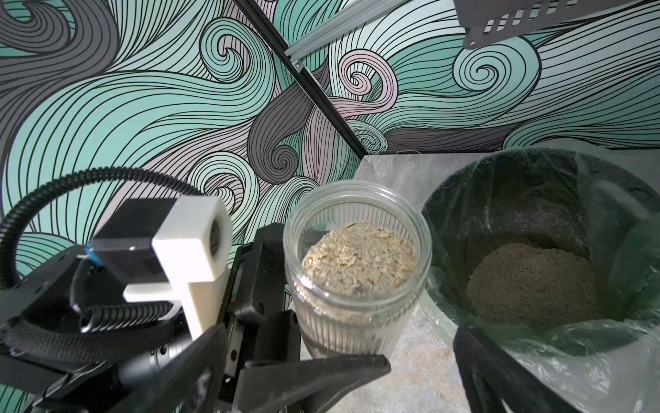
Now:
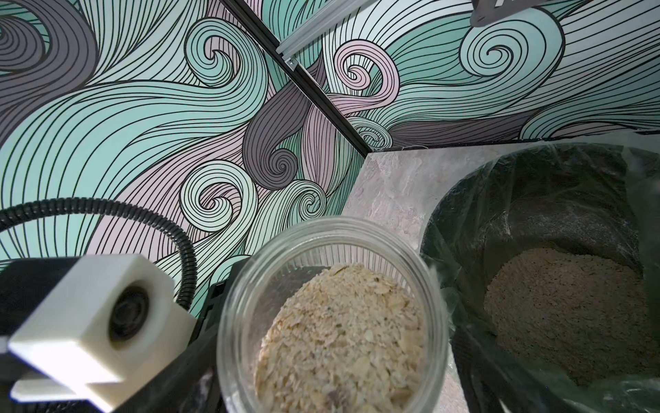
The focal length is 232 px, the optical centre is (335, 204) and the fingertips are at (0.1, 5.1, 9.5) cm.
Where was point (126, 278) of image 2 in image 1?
[215, 210]
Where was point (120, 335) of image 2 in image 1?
[212, 253]
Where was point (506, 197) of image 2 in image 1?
[487, 193]
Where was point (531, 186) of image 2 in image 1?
[508, 184]
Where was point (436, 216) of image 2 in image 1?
[429, 206]
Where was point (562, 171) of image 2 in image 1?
[532, 171]
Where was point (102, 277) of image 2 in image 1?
[200, 207]
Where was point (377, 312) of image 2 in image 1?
[382, 247]
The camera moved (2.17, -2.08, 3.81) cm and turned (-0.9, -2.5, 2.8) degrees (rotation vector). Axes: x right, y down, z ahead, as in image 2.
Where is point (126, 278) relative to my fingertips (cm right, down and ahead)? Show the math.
Match in image 1: (215, 210)
Lens distortion: small
With the camera's turn undone = (215, 210) rotated by (0.9, 2.5, -2.8) degrees = (228, 212)
Disparity in x = 228 - 126 = 102 px
Pixels from centre = 228 - 335 = -107 px
Depth = (focal length × move right - pixels from centre × move ahead) / disparity = (232 × 2.17 - (-107) × 3.81) / 102 = (503.44 - (-407.67)) / 102 = 911.11 / 102 = 8.9 cm
Right of the camera ≈ -8.1 cm
Down from the camera ≈ 2.7 cm
Offset = (right, down, depth) - fingertips = (-8.1, 2.7, 8.9) - (0.1, 5.1, 9.5) = (-8.2, -2.4, -0.6) cm
Would closing now pinch that exact spot? no
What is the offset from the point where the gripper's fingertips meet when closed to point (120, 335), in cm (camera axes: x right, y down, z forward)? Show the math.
Match in image 1: (212, 253)
Lens distortion: small
With the camera's turn undone = (212, 253) rotated by (0.9, 2.5, -2.8) degrees = (227, 254)
Disparity in x = 227 - 120 = 107 px
Pixels from centre = 227 - 335 = -108 px
Depth = (focal length × move right - pixels from centre × move ahead) / disparity = (232 × 2.17 - (-108) × 3.81) / 107 = (503.44 - (-411.48)) / 107 = 914.92 / 107 = 8.6 cm
Right of the camera ≈ -8.1 cm
Down from the camera ≈ 4.5 cm
Offset = (right, down, depth) - fingertips = (-8.1, 4.5, 8.6) - (0.1, 5.1, 9.5) = (-8.2, -0.6, -0.9) cm
Would closing now pinch that exact spot? no
